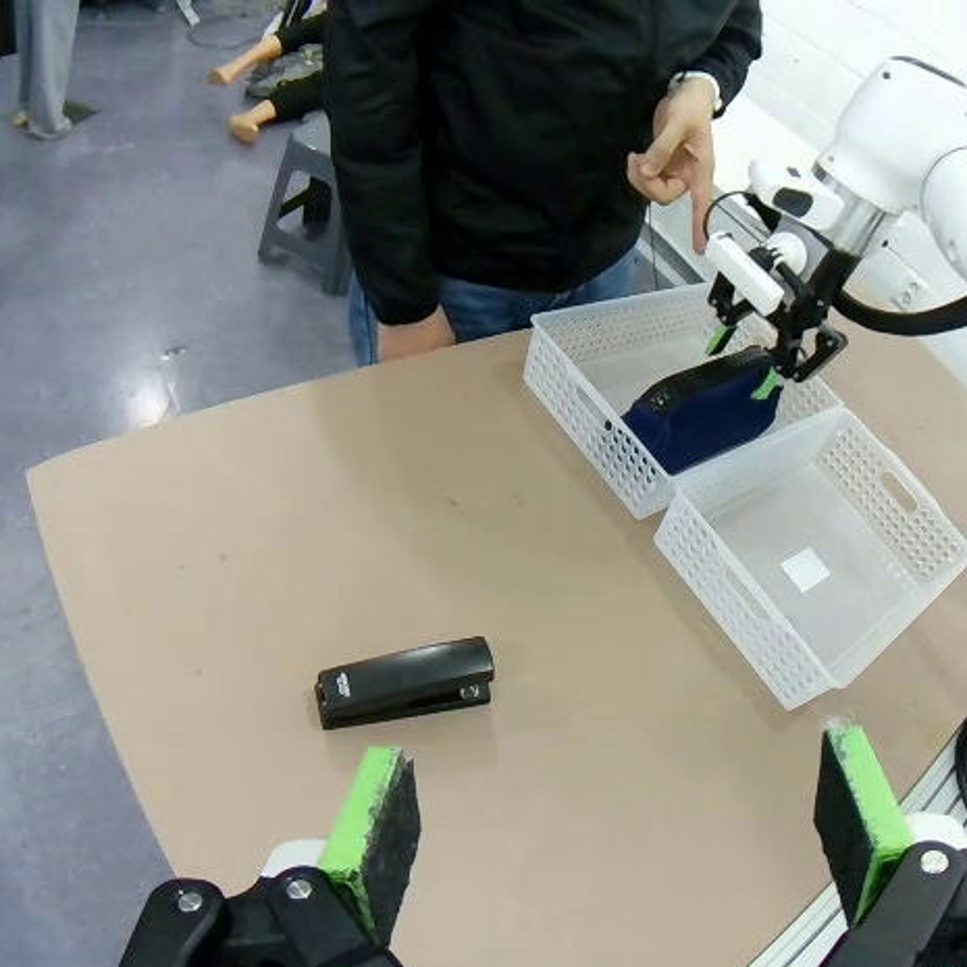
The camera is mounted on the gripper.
the black stapler distance from viewpoint	464 mm
the table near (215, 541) distance from viewpoint	512 mm
d(the black stapler near (404, 681), the table)	188 mm
the black stapler len	116 mm
